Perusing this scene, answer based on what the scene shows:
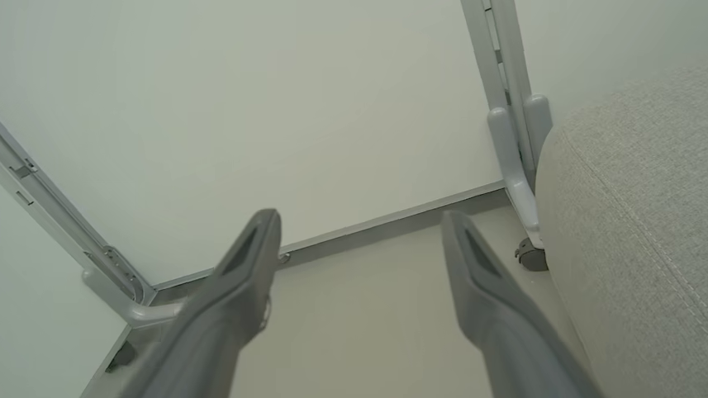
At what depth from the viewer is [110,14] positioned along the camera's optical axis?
0.694 m

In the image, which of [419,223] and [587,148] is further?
[419,223]

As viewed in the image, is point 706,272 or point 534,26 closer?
point 706,272

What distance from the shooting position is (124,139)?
2.742ft

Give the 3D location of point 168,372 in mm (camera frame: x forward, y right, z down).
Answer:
(66, -30, 28)

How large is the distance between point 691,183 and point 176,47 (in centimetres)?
76.3

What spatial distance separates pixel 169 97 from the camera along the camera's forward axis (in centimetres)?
77.8

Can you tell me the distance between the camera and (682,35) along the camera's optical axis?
65.9cm

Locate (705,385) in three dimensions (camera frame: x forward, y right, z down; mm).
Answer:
(231, 202, 107)

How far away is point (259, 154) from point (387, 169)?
26.8 cm

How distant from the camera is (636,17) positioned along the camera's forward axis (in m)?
0.649

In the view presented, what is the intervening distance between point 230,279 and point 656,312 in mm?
304

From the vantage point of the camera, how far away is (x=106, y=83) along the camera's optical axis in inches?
30.26

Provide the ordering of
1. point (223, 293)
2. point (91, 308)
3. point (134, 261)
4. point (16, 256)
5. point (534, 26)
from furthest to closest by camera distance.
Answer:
point (134, 261), point (91, 308), point (16, 256), point (534, 26), point (223, 293)

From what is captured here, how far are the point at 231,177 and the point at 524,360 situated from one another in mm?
857

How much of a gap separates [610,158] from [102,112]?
875 millimetres

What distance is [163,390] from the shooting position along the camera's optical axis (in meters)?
0.063

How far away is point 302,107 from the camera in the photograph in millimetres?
774

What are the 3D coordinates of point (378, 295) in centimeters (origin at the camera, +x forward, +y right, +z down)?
(82.5, 5.0, 19.4)

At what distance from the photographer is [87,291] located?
0.884m

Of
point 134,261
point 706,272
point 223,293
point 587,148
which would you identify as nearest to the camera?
point 223,293

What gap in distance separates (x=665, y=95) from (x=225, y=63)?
65.8 cm
